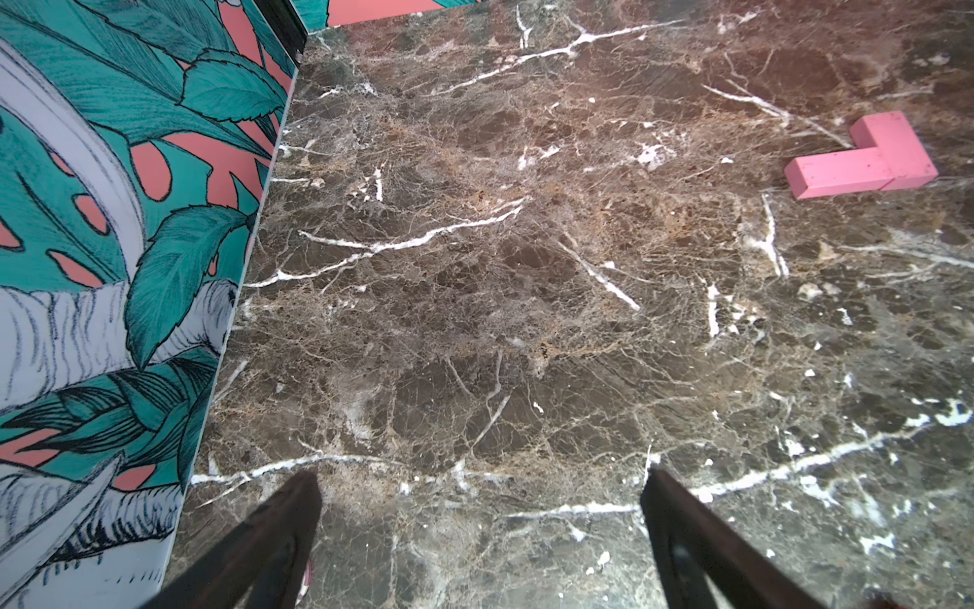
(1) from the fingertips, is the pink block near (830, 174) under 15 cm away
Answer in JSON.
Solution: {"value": false}
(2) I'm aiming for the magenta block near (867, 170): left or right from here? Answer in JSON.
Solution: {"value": "right"}
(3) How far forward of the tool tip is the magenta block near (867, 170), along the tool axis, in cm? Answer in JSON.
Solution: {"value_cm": 21.7}
